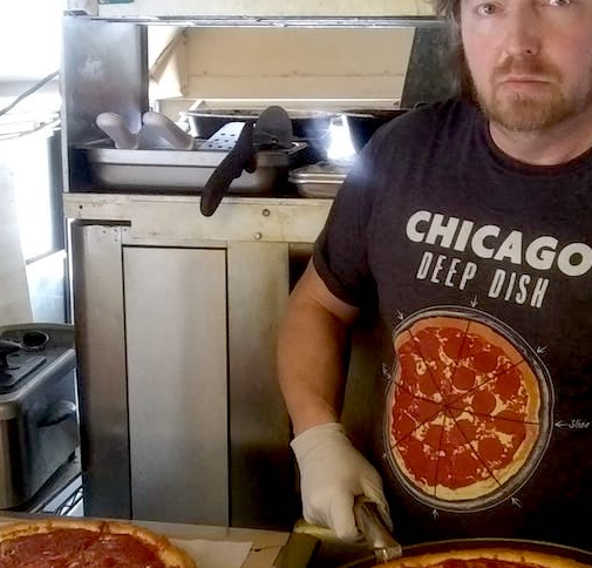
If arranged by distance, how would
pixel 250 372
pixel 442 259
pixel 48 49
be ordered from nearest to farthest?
pixel 442 259
pixel 250 372
pixel 48 49

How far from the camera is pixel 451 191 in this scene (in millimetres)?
1559

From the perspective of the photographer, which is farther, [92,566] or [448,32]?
[448,32]

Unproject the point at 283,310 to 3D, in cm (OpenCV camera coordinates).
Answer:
(-2, 5, 185)

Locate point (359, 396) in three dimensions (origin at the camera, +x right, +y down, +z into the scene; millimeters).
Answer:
(120, 213, 1894)

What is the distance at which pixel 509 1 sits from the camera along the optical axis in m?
1.48

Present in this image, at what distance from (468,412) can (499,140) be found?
0.43 m

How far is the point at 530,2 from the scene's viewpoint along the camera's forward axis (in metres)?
1.47

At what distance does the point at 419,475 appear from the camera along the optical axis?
1525mm

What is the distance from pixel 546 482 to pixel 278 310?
62cm

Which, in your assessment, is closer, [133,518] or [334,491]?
[334,491]

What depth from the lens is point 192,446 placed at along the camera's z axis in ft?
6.27

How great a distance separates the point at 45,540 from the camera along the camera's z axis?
1.41m

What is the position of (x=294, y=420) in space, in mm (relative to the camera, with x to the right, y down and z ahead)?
(-2, 226, 1650)

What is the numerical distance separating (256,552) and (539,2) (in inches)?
35.2

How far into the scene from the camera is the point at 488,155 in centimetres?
156

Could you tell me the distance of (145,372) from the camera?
1.91 metres

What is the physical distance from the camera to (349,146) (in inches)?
79.9

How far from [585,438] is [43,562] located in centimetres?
78

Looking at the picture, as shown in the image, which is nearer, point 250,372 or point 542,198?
point 542,198

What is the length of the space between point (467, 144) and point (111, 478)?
93 cm

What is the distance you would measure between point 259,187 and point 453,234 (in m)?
0.45

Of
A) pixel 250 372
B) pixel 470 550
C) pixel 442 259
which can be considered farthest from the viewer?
pixel 250 372
